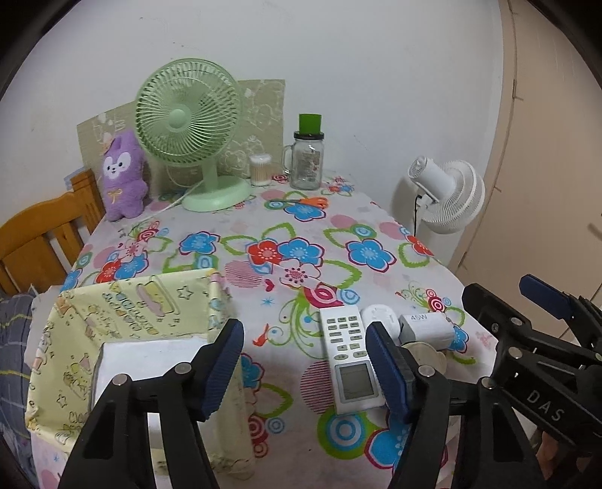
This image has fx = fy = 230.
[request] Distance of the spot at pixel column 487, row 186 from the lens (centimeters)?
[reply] In this image, the depth of the spot at pixel column 487, row 186 is roughly 86.6 cm.
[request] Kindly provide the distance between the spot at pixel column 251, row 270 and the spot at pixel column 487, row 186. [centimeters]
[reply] Between the spot at pixel column 251, row 270 and the spot at pixel column 487, row 186, the distance is 123.2 cm.
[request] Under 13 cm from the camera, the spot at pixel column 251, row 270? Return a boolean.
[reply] False
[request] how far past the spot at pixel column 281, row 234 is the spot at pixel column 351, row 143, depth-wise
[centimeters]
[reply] How much farther the spot at pixel column 351, row 143 is than the spot at pixel column 281, row 234 from the camera: 25.0 cm.
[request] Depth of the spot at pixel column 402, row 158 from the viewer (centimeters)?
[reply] Seen from the camera, the spot at pixel column 402, row 158 lies at a depth of 72.9 cm.
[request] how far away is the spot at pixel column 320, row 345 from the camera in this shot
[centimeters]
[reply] Looking through the camera, the spot at pixel column 320, row 345 is about 23.9 cm away.
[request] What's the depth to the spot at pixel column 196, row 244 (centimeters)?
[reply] In camera coordinates, the spot at pixel column 196, row 244 has a depth of 37.0 cm.
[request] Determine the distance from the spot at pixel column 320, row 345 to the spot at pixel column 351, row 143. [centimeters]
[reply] Measured in 3D, the distance from the spot at pixel column 320, row 345 to the spot at pixel column 351, row 143 is 63.3 cm.
